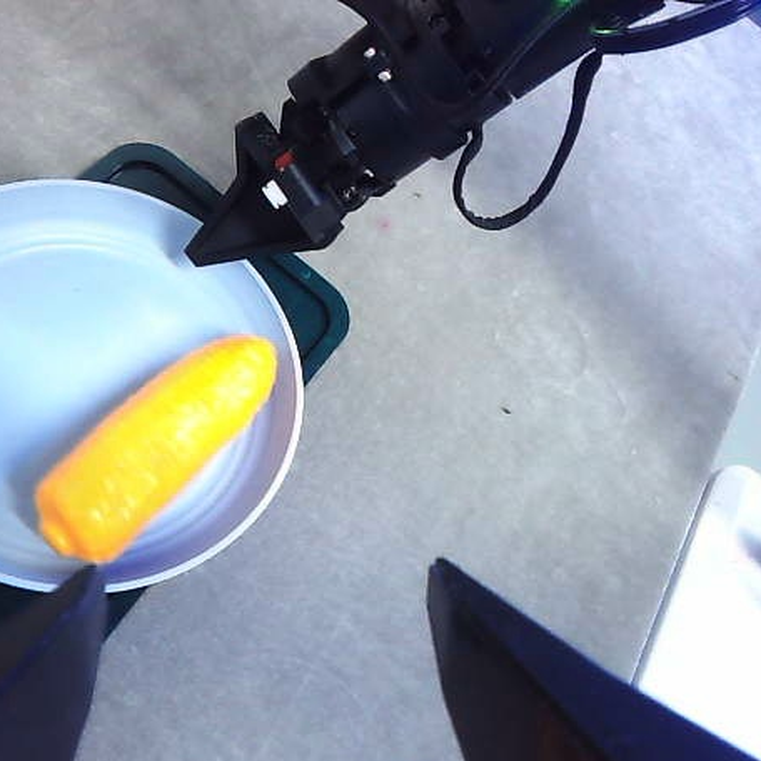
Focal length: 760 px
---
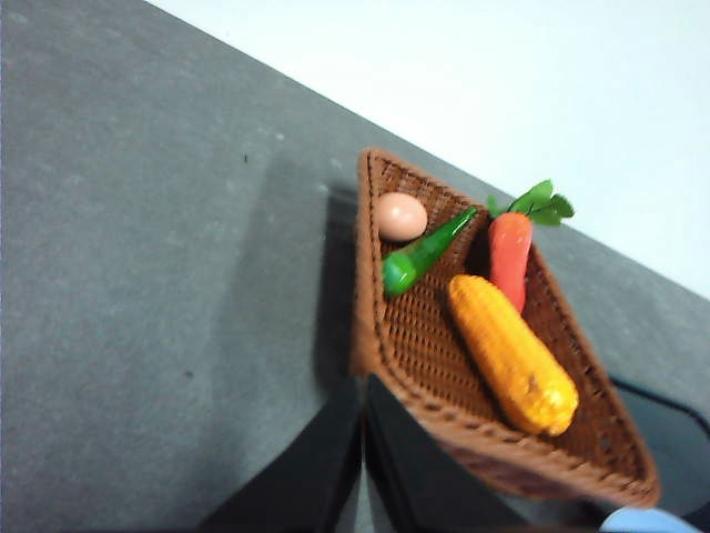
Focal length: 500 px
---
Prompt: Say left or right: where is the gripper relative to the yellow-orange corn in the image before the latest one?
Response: right

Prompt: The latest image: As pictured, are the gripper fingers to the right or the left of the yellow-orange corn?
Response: left

